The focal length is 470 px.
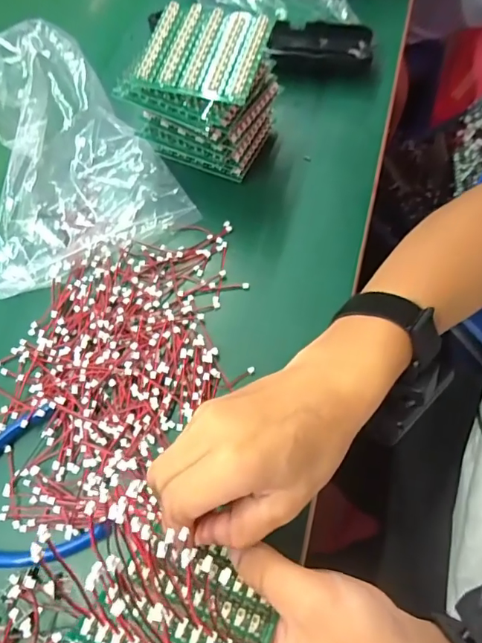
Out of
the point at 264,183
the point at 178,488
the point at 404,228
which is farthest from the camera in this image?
the point at 404,228

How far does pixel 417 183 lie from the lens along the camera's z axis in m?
0.856

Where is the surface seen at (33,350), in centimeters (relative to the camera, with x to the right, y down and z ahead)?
(-16.1, 2.4, 36.1)

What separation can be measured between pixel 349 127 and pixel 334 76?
0.060 metres

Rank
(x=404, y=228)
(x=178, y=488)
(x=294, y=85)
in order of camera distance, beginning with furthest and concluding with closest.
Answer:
(x=404, y=228), (x=294, y=85), (x=178, y=488)

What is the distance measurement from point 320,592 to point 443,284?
0.721ft

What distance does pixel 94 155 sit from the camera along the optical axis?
0.444 m

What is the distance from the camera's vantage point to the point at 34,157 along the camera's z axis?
406 millimetres

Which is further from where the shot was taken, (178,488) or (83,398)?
(83,398)

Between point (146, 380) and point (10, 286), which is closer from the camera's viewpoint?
point (146, 380)

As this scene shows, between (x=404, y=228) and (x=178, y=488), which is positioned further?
(x=404, y=228)

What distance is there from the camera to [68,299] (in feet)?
1.242

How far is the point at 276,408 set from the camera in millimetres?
233

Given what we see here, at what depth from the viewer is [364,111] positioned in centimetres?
47.1

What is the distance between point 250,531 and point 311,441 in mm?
57

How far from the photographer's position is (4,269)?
0.389 m

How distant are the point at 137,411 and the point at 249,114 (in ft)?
0.842

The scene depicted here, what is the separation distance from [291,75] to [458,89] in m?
1.138

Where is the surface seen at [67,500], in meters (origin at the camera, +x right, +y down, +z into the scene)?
(-0.117, 0.122, 0.310)

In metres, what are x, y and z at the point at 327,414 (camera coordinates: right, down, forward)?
(0.045, 0.049, 0.239)

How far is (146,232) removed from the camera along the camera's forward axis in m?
0.411

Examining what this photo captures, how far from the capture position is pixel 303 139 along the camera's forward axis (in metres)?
0.458

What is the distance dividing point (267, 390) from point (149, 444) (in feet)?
0.400
